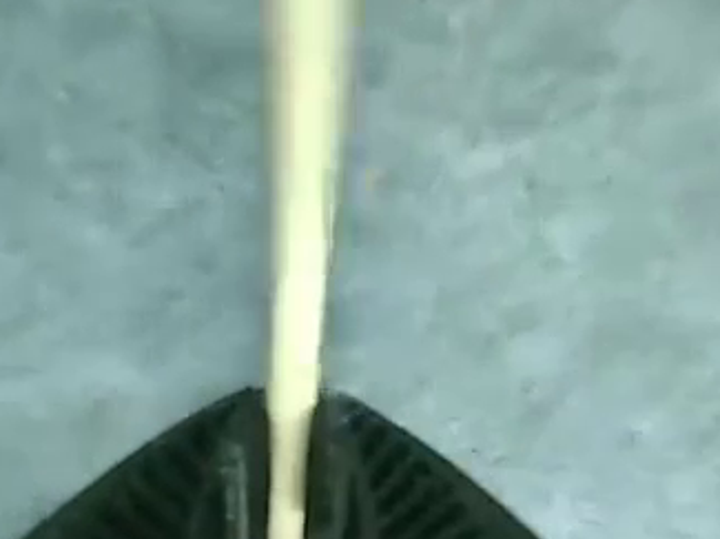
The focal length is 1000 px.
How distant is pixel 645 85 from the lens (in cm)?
12.0

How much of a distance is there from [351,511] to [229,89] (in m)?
0.051

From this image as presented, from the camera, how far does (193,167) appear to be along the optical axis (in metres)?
0.122

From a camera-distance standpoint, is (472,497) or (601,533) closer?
(472,497)

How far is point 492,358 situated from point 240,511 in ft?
0.127

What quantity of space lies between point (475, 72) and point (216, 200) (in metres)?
0.035

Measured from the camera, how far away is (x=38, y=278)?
0.125 meters

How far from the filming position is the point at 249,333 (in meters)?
0.127

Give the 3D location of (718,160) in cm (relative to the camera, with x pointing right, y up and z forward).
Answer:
(4.4, 1.3, 12.3)

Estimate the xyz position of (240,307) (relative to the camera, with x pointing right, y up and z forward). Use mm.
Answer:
(-15, -5, 127)

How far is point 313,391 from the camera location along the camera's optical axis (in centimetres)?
12.8

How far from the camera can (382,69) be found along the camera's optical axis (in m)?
0.119

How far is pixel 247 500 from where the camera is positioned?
0.112 meters

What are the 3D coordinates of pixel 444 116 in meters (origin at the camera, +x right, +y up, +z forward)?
(0.010, 0.019, 0.121)

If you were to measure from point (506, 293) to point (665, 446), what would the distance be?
0.031 m

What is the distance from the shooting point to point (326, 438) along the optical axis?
0.120 m

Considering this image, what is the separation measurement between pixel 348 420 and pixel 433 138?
0.119 ft

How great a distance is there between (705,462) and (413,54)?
0.220ft

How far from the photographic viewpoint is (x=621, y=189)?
124mm
